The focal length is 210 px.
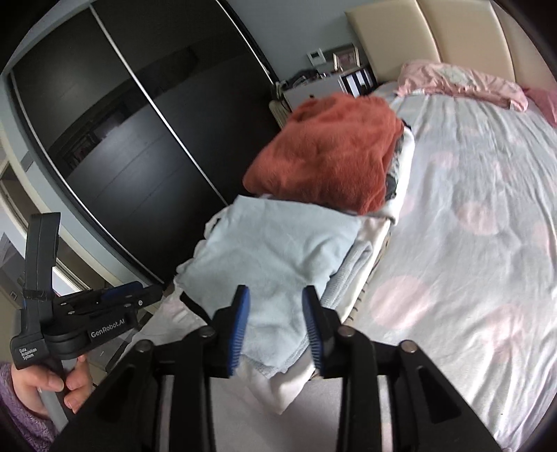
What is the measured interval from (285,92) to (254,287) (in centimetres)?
136.0

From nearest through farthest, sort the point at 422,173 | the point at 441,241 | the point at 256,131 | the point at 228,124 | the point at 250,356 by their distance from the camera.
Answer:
the point at 250,356 → the point at 441,241 → the point at 422,173 → the point at 228,124 → the point at 256,131

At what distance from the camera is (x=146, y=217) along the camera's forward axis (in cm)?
120.5

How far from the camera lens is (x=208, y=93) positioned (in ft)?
3.93

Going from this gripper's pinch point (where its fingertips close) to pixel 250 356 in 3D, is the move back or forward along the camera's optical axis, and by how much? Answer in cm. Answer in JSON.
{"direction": "forward", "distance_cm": 4.5}

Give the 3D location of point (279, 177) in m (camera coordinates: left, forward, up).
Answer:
(-0.006, 0.337, 0.092)

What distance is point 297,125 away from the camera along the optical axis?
1.161ft

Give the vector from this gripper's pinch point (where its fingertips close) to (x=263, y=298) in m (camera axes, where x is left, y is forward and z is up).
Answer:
(0.015, 0.090, -0.031)

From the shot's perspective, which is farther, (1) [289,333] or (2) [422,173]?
(2) [422,173]

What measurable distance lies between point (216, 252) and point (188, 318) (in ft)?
0.55

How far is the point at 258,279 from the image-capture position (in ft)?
0.79

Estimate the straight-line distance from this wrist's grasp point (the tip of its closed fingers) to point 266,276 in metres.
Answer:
0.11

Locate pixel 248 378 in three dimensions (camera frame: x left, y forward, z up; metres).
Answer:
(0.030, 0.194, -0.156)

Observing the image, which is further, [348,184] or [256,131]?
[256,131]

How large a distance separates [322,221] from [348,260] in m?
0.06

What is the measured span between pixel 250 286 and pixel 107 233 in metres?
1.31

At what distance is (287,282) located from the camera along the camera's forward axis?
223 mm

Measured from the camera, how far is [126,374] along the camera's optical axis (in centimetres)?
5.0

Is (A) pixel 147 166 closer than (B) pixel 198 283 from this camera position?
No

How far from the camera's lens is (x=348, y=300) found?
0.21m

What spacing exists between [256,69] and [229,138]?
66.5 centimetres

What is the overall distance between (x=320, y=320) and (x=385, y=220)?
24.1cm

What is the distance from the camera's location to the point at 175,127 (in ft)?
3.76

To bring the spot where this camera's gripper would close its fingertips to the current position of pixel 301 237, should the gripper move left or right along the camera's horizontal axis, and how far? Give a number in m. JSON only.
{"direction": "right", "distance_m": 0.029}

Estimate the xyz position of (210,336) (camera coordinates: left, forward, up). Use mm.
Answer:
(26, 74, -40)

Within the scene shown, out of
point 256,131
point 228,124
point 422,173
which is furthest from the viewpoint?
point 256,131

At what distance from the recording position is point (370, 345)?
6.4 cm
